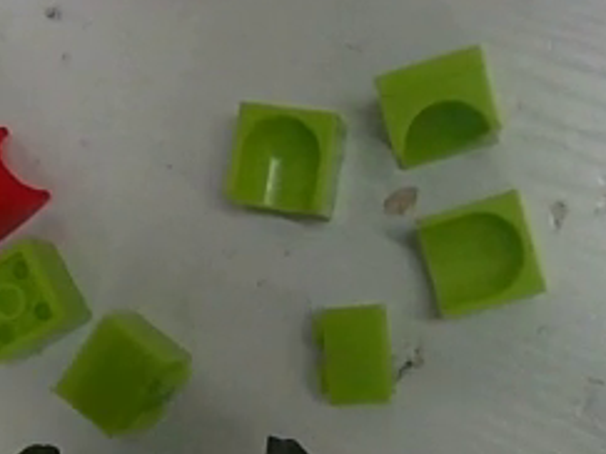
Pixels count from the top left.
To get to the small lime lego at pixel column 288, row 148 in this view, which way must the small lime brick at pixel column 23, row 303 slide, left or right?
right

Please say whether the small lime lego at pixel column 288, row 148 is narrow enough for gripper fingers that open to 30 mm.
yes

Which direction in the image, down or up, should the small lime lego at pixel column 288, row 148 be moved toward the small lime brick at pixel column 23, row 303?
down

